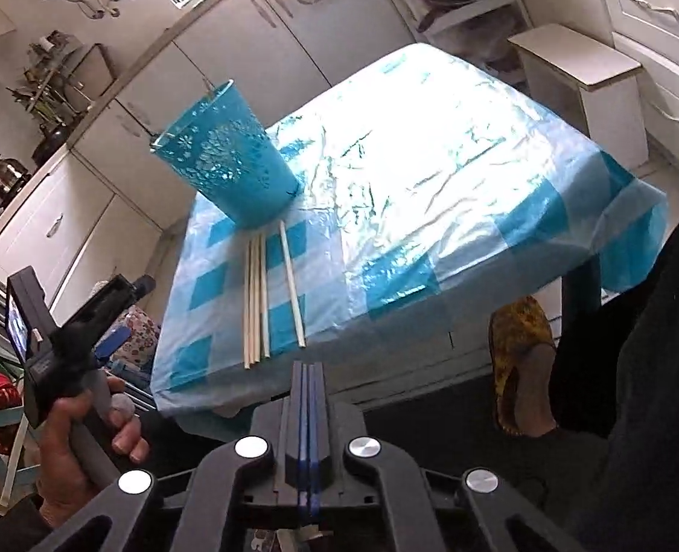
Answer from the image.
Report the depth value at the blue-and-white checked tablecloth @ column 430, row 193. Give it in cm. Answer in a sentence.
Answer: Measured from the camera, the blue-and-white checked tablecloth @ column 430, row 193 is 28.6 cm away.
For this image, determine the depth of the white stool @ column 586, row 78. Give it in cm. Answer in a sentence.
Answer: In camera coordinates, the white stool @ column 586, row 78 has a depth of 50.9 cm.
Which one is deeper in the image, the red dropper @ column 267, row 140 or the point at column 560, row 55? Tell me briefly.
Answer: No red dropper in view, so I can't say.
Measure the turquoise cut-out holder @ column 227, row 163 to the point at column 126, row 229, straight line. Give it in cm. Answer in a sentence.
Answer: The turquoise cut-out holder @ column 227, row 163 and the point at column 126, row 229 sit about 150.0 cm from each other.
